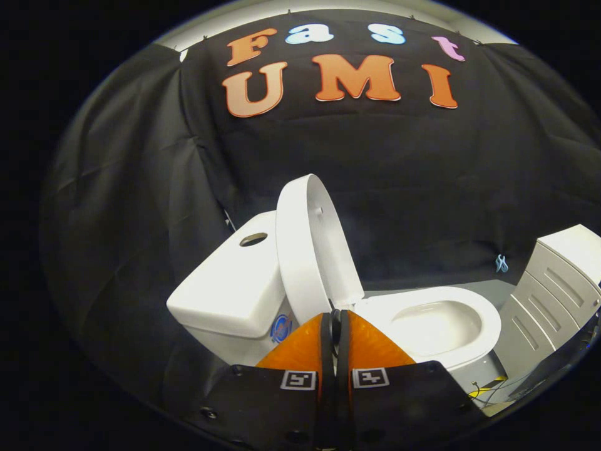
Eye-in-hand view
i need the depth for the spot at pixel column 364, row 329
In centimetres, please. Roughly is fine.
Close to 11 centimetres.

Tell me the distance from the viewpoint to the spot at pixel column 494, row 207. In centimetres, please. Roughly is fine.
The camera is 77 centimetres from the spot at pixel column 494, row 207.

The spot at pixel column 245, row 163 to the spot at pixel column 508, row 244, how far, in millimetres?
It's about 1725 millimetres.

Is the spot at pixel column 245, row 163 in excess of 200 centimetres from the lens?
no

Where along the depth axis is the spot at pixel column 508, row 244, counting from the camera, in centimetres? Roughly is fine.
About 82 centimetres from the camera.

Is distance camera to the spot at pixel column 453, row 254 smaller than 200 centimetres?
yes

